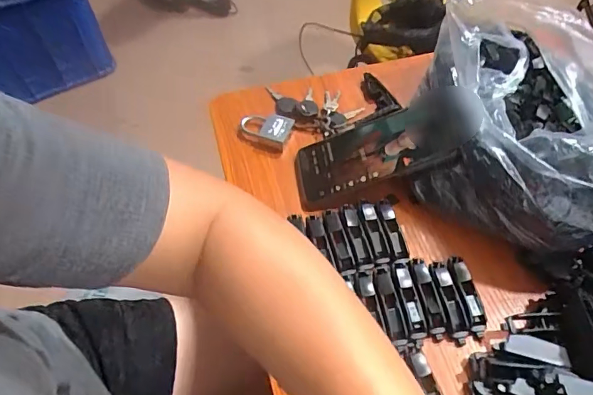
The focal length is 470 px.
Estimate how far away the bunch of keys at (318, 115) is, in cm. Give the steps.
Edge pixels: (269, 95), (364, 110)
Physical size ≈ 12.1 cm
Size in pixels = √((364 - 269)² + (110 - 95)²) = 96 px
Distance from the camera = focal length × physical size / size in pixels = 470 × 12.1 / 96 = 59.2 cm
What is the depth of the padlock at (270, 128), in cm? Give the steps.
Edge pixels: (240, 120), (291, 132)
Physical size ≈ 6.2 cm
Size in pixels = √((291 - 240)² + (132 - 120)²) = 52 px
Distance from the camera = focal length × physical size / size in pixels = 470 × 6.2 / 52 = 56.0 cm
